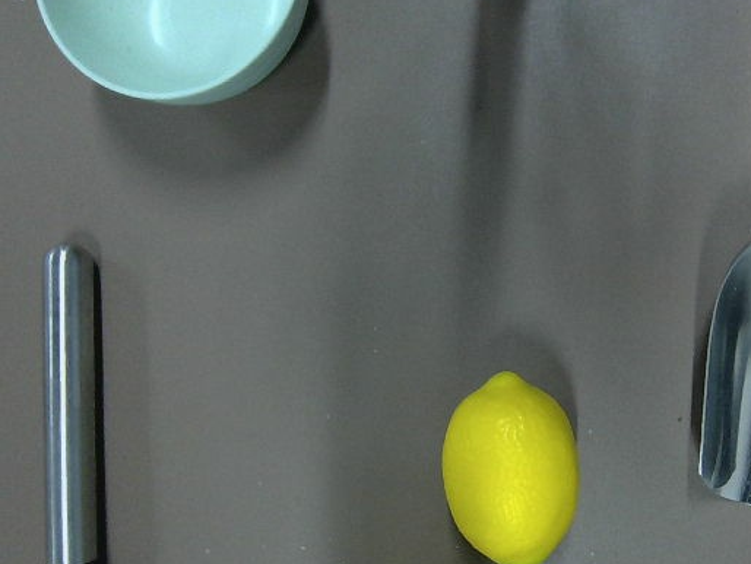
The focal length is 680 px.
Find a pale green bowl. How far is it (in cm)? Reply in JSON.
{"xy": [183, 50], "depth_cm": 36.6}
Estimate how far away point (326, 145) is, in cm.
36.4
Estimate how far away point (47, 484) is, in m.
0.363
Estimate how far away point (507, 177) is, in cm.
35.4
